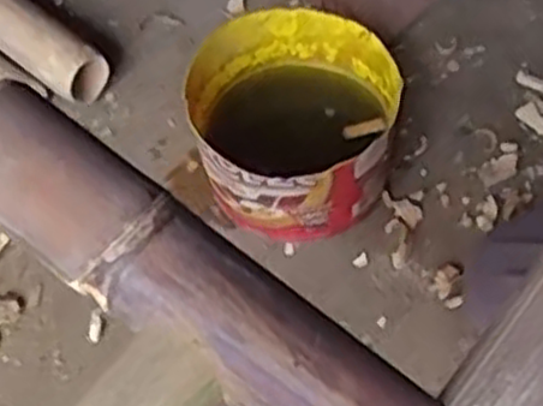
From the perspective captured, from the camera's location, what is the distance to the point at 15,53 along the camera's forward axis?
0.743 metres

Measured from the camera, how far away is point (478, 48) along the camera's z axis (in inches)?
28.96

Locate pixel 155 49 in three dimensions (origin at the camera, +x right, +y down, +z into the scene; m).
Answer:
(-0.100, -0.133, 0.767)

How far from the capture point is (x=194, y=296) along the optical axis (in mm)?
343

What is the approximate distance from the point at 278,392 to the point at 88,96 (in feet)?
1.465

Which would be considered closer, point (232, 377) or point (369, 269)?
point (232, 377)

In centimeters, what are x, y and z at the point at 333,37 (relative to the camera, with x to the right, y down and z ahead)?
(4.7, -12.5, 66.7)

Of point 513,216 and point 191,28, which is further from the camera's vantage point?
point 191,28

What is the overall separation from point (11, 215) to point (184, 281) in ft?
0.247

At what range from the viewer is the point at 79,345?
64.2 cm

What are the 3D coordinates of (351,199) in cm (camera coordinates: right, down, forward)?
(5.7, -0.2, 63.0)

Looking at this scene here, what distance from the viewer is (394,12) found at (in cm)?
75.2

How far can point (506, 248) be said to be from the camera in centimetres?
55.7

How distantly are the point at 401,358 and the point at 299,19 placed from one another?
0.260 metres

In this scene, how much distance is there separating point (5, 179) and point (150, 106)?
39.5 cm

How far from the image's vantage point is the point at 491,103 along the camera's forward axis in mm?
711

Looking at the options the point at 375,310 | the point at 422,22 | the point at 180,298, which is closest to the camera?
the point at 180,298

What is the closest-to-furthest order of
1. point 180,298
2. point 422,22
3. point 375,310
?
point 180,298
point 375,310
point 422,22

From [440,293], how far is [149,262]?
1.112 ft

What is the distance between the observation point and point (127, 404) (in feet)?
1.112

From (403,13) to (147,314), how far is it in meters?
0.481

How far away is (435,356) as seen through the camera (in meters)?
0.614

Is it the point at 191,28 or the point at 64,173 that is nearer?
the point at 64,173
